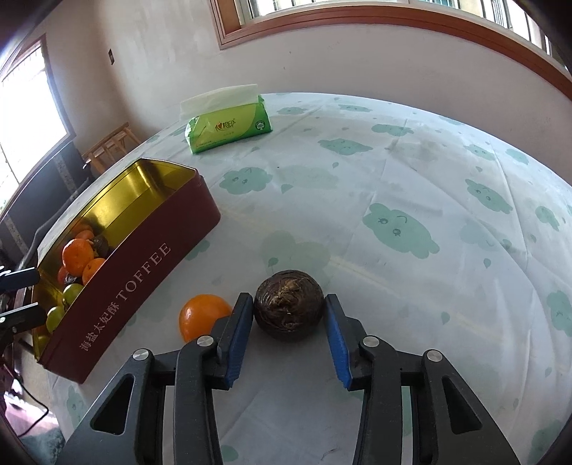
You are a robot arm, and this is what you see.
[request] i need the depth for the spot at [126, 127]
[reply] About 108cm.
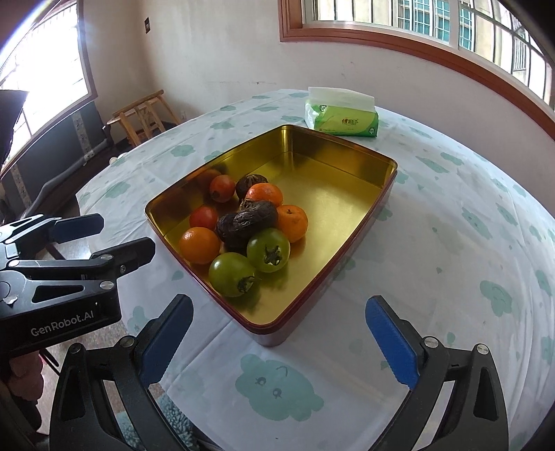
[request] i need the depth for the spot at [370, 137]
[reply] About 37cm.
